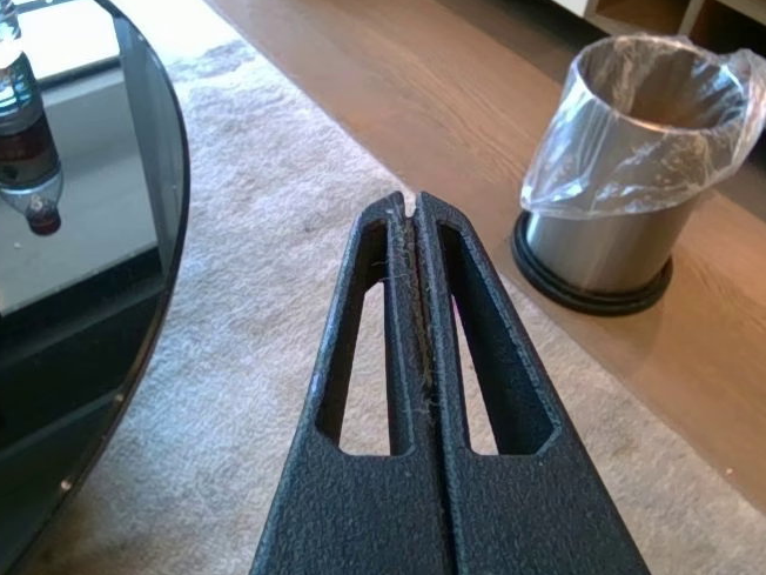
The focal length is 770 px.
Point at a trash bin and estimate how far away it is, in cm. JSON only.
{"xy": [658, 145], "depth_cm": 82.4}
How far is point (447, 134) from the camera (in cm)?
129.8
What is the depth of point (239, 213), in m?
1.13
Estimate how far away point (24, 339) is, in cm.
42.4
